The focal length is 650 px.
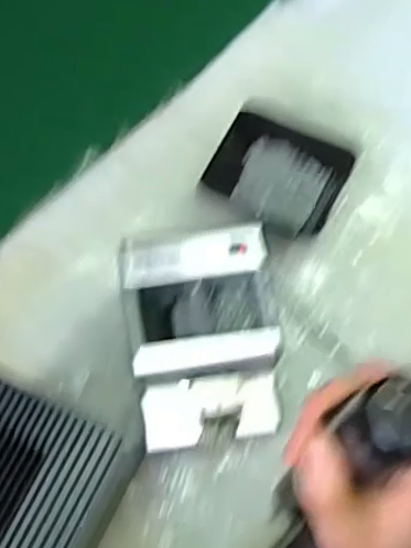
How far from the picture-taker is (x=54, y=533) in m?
0.529

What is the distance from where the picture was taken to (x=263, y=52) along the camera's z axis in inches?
30.95

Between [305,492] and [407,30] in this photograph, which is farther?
[407,30]

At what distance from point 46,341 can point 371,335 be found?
34.8 centimetres

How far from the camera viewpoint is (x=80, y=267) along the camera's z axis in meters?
0.690

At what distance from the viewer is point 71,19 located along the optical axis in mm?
1077

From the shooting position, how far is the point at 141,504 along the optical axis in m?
0.638

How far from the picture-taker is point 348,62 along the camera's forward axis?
814 millimetres

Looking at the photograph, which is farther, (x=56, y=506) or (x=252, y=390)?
(x=252, y=390)

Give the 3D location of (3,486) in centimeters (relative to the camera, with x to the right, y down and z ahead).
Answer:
(-15.9, 16.8, 50.7)

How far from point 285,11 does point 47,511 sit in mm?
624

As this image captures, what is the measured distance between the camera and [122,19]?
113.1cm

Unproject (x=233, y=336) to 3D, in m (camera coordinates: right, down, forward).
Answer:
(0.024, 0.054, 0.561)

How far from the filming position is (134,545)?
0.630m

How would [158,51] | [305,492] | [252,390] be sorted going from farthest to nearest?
1. [158,51]
2. [252,390]
3. [305,492]

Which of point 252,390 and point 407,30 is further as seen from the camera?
point 407,30

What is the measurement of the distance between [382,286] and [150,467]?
33.5 cm

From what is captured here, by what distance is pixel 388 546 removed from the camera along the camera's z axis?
12.48 inches

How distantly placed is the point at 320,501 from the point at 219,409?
0.921 feet

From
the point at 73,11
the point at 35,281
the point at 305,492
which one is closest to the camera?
the point at 305,492

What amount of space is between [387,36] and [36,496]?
674mm

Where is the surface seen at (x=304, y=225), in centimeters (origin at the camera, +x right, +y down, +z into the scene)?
(11.1, -5.4, 73.0)

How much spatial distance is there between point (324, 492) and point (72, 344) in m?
0.426
